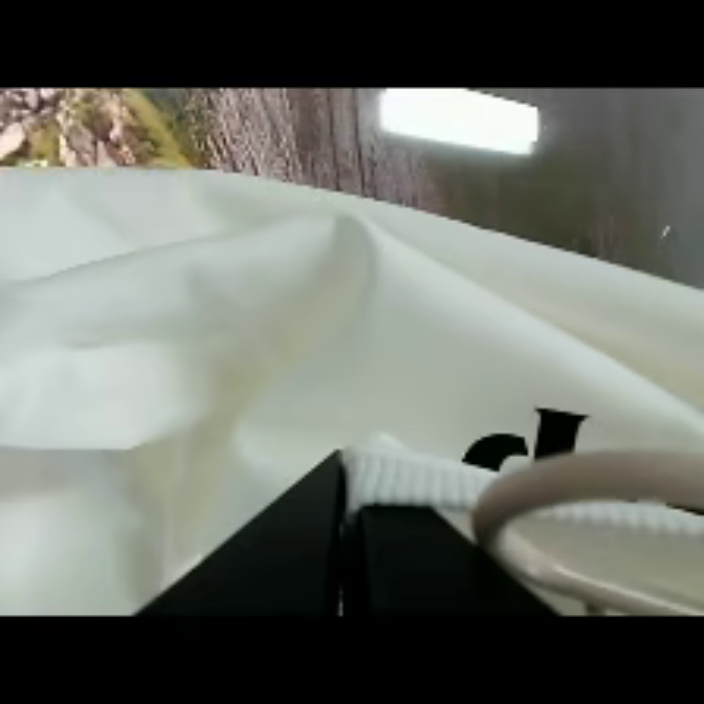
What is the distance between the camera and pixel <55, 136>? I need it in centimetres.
26 centimetres.
